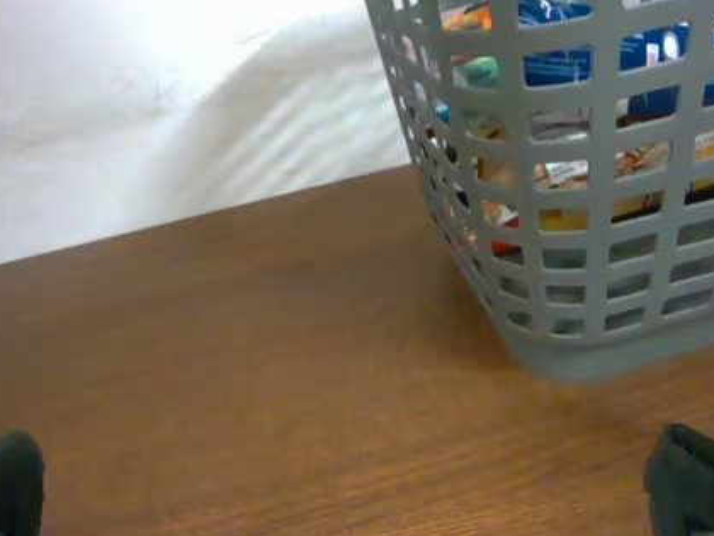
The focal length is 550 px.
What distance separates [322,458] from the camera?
1.020 ft

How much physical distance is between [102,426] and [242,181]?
12.69 inches

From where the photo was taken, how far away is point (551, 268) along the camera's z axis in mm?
263

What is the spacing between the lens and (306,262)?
49.4 centimetres

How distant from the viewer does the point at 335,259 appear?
0.49 metres

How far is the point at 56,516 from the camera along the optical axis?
12.55 inches

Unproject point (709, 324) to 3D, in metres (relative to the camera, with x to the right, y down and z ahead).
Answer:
(0.196, 0.031, 0.300)

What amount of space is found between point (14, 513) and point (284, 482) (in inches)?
9.16

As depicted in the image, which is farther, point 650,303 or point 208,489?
point 208,489

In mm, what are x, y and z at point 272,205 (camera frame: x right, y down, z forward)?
(-92, -70, 613)

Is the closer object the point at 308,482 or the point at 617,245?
the point at 617,245

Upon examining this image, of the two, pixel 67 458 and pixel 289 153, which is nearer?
pixel 67 458

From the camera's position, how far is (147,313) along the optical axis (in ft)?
1.58

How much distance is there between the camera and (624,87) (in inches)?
7.75

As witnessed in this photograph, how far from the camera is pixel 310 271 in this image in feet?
1.57

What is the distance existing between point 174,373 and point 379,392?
0.519 feet

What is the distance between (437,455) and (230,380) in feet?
0.52

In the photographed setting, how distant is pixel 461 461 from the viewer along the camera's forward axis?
11.35 inches

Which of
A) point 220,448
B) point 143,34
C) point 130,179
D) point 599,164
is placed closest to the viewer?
point 599,164

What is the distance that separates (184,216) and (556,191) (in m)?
0.50

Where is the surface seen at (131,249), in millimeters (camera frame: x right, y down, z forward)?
(-240, -20, 595)

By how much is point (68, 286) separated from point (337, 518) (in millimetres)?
406

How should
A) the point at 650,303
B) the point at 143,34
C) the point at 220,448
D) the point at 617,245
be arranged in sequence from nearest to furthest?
the point at 617,245
the point at 650,303
the point at 220,448
the point at 143,34
